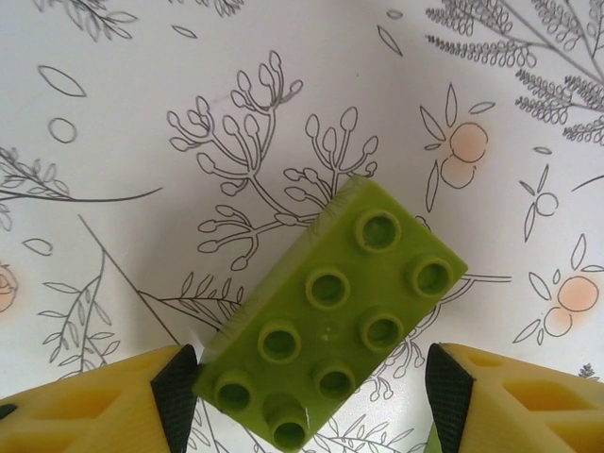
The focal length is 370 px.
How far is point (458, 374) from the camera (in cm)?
7.6
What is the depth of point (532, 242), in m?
0.104
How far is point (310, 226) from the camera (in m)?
0.096
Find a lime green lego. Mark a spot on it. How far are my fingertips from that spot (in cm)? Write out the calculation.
Where the fingertips would meet: pixel (312, 361), depth ≈ 9.4 cm
Lime green lego: pixel (330, 316), depth ≈ 7.8 cm
Forward = object depth - fingertip depth = 7.8 - 9.4 = -1.6 cm
Right of the fingertips ≈ 0.4 cm
Down from the fingertips ≈ -1.5 cm
Straight-line distance = sqrt(forward^2 + right^2 + down^2) = sqrt((-1.6)^2 + 0.4^2 + (-1.5)^2) = 2.2 cm
